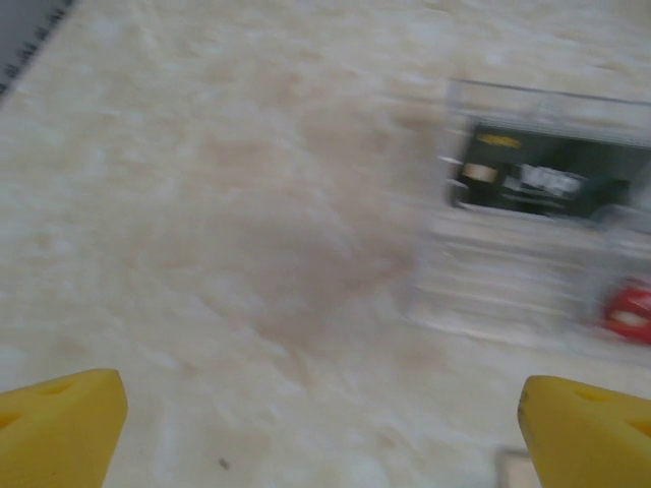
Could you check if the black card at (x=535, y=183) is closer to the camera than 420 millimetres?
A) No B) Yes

B) Yes

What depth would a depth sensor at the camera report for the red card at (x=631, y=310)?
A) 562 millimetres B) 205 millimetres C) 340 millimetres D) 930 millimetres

B) 205 millimetres

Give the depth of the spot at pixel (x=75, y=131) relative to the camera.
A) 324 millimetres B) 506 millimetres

A) 324 millimetres

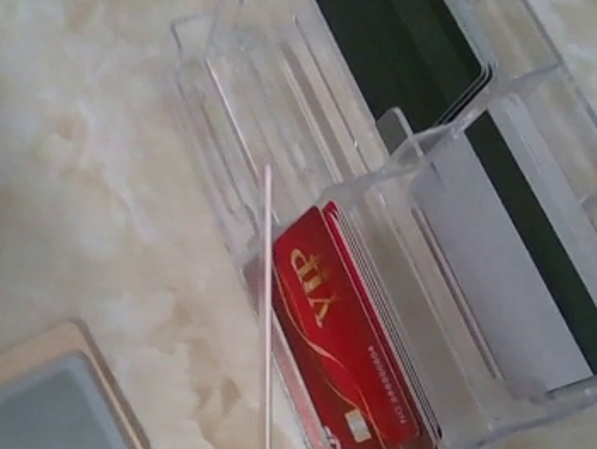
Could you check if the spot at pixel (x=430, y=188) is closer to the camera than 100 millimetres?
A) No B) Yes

A) No

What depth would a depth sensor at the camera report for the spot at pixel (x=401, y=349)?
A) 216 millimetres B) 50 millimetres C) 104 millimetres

A) 216 millimetres

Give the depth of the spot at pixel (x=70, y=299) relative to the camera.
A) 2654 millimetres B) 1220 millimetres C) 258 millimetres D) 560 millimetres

C) 258 millimetres

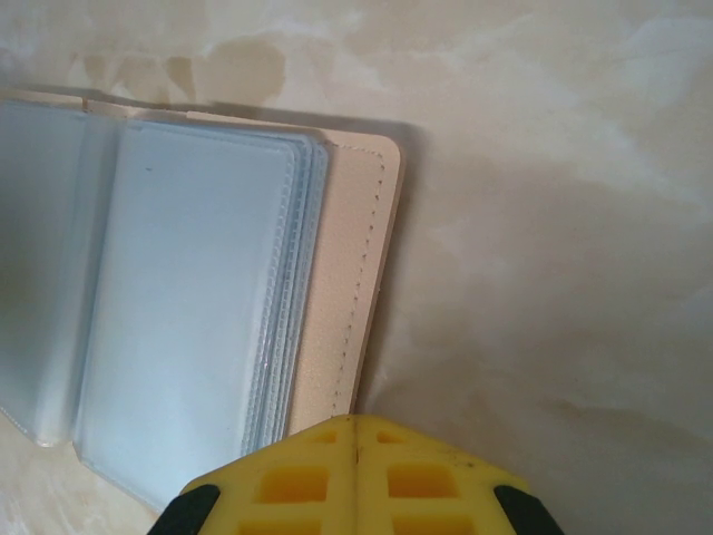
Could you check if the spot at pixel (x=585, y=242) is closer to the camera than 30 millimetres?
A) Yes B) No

B) No

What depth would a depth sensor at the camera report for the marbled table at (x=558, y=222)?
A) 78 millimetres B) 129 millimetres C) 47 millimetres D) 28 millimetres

A) 78 millimetres

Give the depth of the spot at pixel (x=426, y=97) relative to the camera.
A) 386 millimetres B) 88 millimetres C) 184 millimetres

B) 88 millimetres

